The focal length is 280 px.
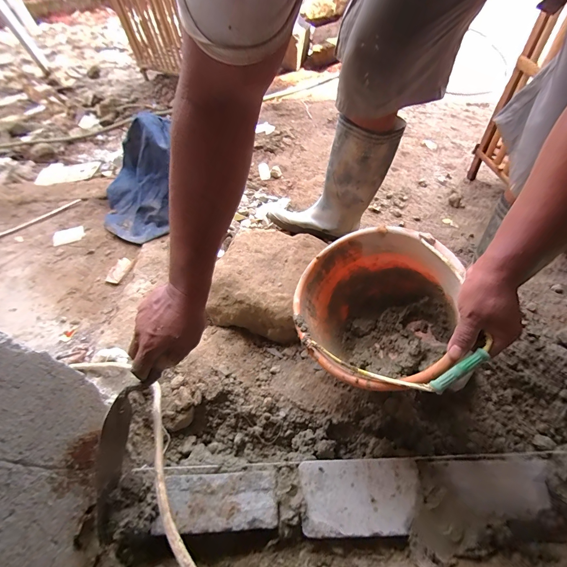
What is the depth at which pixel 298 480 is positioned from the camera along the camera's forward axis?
467 millimetres

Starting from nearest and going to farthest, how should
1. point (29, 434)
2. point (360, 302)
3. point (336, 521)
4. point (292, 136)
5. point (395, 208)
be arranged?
point (29, 434) < point (336, 521) < point (360, 302) < point (395, 208) < point (292, 136)

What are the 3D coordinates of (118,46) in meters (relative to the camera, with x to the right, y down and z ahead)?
(-1.225, -1.755, 2.077)

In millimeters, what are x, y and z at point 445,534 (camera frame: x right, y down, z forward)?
(243, 376, 420)

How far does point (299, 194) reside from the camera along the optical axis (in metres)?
1.02

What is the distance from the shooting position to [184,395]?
1.858 feet

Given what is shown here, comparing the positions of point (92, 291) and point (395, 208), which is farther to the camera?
point (395, 208)

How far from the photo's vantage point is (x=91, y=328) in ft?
2.22

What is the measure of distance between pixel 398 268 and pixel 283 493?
463 mm

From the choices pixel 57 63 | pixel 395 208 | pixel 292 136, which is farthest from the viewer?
pixel 57 63

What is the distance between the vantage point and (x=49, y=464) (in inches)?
12.56

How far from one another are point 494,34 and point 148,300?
91.15 inches

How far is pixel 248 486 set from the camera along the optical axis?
18.17 inches

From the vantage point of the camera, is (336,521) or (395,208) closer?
(336,521)

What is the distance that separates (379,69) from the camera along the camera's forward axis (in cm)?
49.4

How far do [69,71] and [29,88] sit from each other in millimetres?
288

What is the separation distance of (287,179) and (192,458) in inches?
37.55

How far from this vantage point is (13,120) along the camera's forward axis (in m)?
1.51

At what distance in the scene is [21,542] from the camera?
0.28m

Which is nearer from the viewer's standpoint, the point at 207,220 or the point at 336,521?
the point at 207,220

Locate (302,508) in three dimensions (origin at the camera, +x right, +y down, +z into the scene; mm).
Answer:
(30, 352, 439)

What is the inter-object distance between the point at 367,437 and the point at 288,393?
178mm

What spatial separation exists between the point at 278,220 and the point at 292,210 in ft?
0.60
